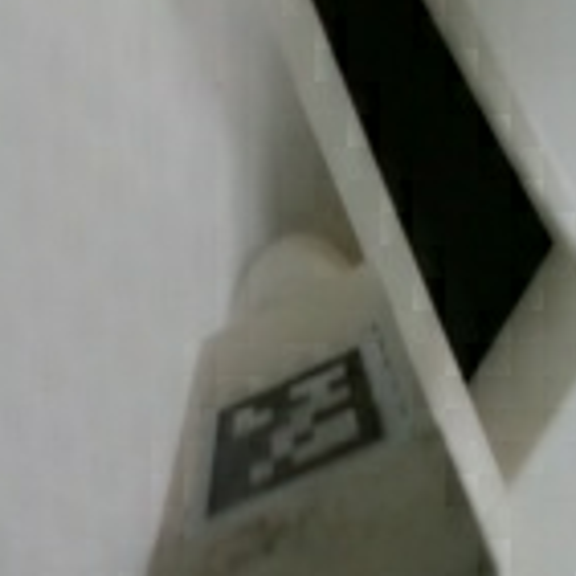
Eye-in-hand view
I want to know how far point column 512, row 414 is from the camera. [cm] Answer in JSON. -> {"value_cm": 12.1}
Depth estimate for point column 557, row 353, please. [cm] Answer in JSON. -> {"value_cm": 11.8}
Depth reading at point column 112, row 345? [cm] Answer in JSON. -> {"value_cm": 13.8}
